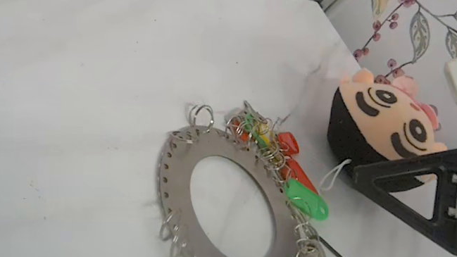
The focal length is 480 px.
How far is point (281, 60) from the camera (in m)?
0.583
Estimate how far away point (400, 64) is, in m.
0.781
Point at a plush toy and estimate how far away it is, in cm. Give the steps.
Position in the image: (381, 127)
Endpoints: (328, 126), (428, 105)
Span in the image = √((428 − 328)² + (126 − 105)²) = 102 px
Actual span ≈ 10.4 cm
Distance from the camera = focal length × actual span / span in the image = 480 × 10.4 / 102 = 48.9 cm
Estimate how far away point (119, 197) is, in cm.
31.7
